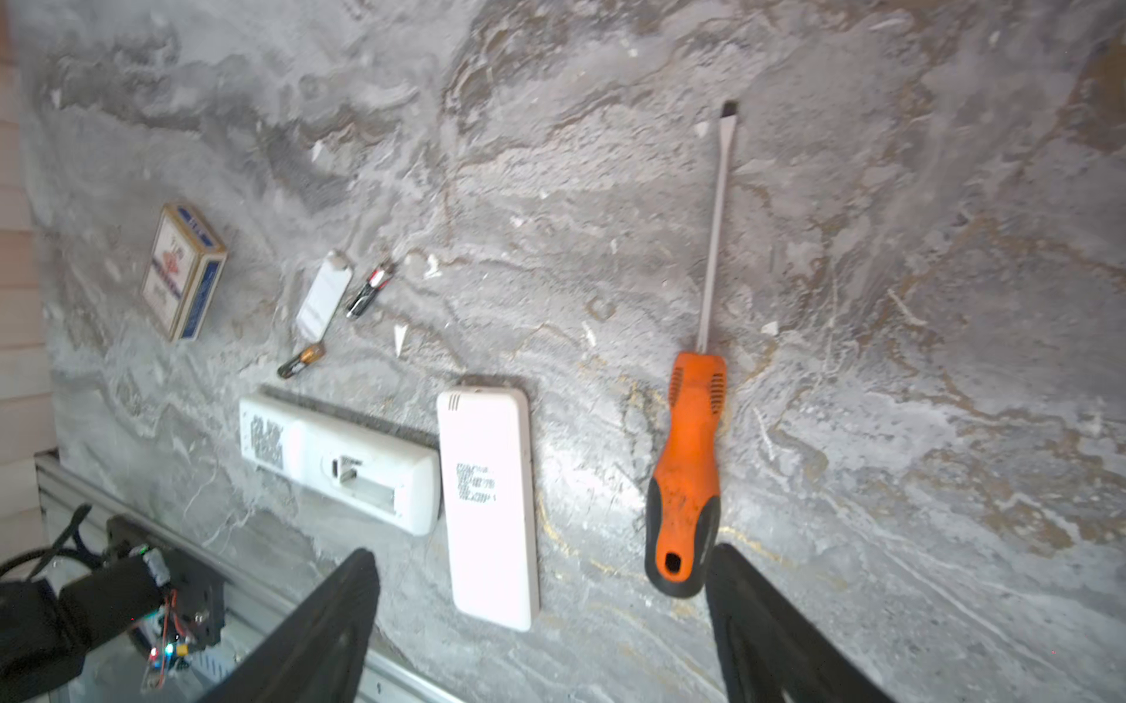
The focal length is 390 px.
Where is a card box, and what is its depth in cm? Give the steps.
Location: (182, 271)
Endpoints: (167, 338), (199, 210)
Apparent size = sqrt((199 - 167)^2 + (338 - 210)^2) = 132 px
True size ≈ 10.3 cm
Distance from the camera = focal length * true size / apparent size = 390 * 10.3 / 132 = 30.4 cm
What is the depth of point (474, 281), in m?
0.225
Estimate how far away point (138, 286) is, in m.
0.375
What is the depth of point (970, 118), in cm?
13.7
